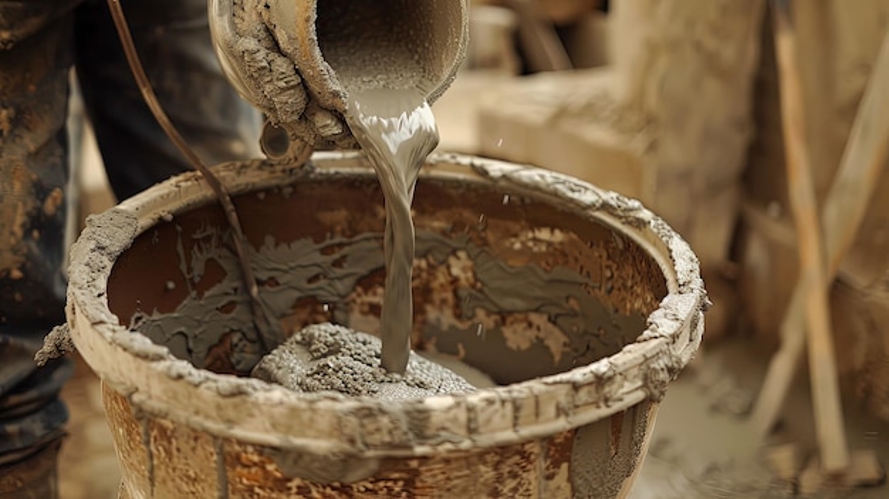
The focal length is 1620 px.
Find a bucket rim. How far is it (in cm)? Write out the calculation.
Pixel: (374, 414)
Opposite edges: (73, 329), (697, 334)
Size in the image = sqrt((697 - 73)^2 + (334 - 329)^2) = 624 px
Real size ≈ 37.0 cm
Depth = focal length * real size / size in the image = 1620 * 37.0 / 624 = 96.1 cm
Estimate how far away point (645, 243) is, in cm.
115.1
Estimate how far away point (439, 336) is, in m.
1.347
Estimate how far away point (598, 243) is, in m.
1.210
